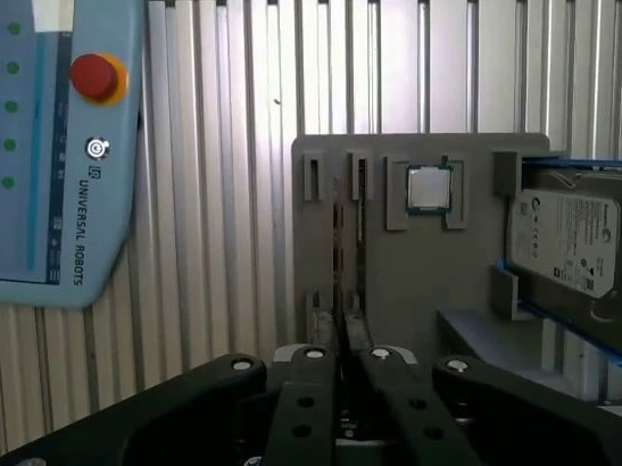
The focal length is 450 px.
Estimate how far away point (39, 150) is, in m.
0.33
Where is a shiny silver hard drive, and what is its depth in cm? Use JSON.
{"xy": [588, 258], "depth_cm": 26.4}
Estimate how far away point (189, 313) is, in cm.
37.1
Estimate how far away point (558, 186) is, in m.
0.29
